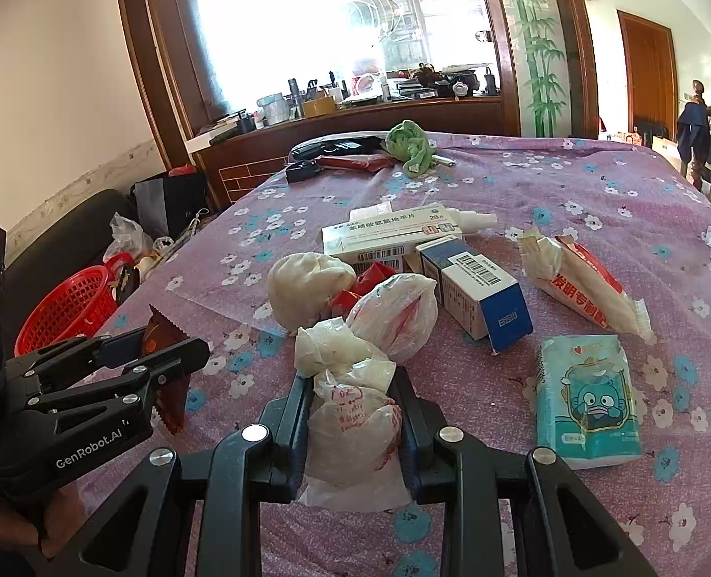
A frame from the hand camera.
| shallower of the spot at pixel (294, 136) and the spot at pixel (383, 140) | the spot at pixel (383, 140) |
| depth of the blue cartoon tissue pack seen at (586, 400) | 11.6 centimeters |
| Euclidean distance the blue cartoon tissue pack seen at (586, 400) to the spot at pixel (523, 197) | 29.4 centimeters |
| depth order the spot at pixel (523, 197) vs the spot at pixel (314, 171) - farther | the spot at pixel (314, 171) |
